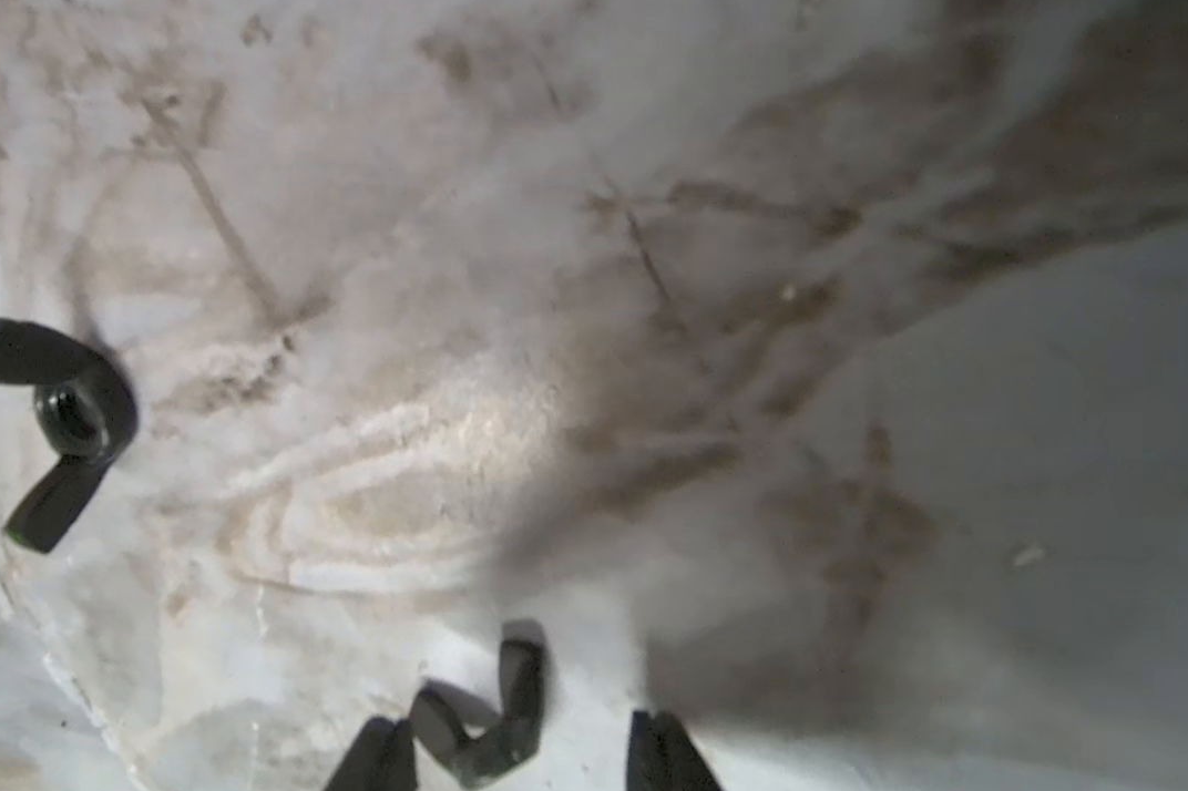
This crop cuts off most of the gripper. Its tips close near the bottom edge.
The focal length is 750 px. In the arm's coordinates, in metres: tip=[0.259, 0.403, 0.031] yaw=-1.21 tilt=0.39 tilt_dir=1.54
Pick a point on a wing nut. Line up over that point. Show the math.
Wing nut: at (489, 732)
Where the gripper would land: (548, 707)
Offset right in the image ≈ -0.009 m
Offset up in the image ≈ -0.006 m
Image right, in the arm's axes = (cos(yaw), sin(yaw)) = (cos(-1.21), sin(-1.21)) = (0.353, -0.936)
Image up, in the arm's axes = (-sin(yaw), cos(yaw)) = (0.936, 0.353)
Move = offset right * image right + offset up * image up = -0.009 * (0.353, -0.936) + (-0.006) * (0.936, 0.353) = (-0.009, 0.006) m
New position = tip + move = (0.259, 0.403) + (-0.009, 0.006) = (0.250, 0.409) m
Distance to move = sqrt((-0.009)^2 + 0.006^2) = 0.011 m
Lined up before the move (within 0.02 m)? 0.011 < 0.02, so yes
